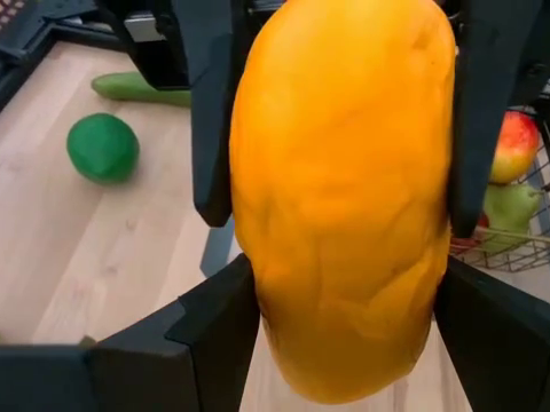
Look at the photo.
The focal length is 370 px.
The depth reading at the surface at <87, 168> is 39.1 cm.
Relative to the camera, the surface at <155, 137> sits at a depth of 47.1 cm.
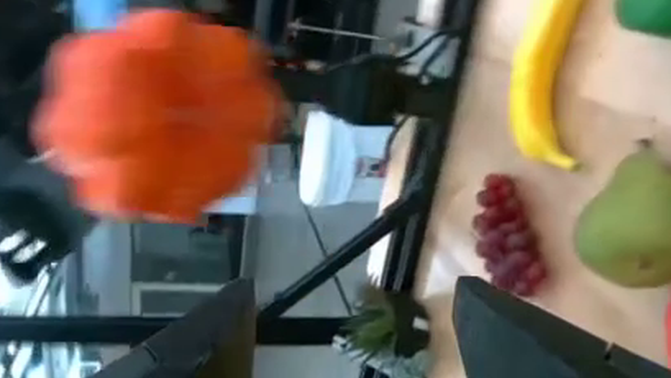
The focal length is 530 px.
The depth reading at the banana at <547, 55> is 50.3 cm.
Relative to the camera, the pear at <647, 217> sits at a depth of 33.6 cm.
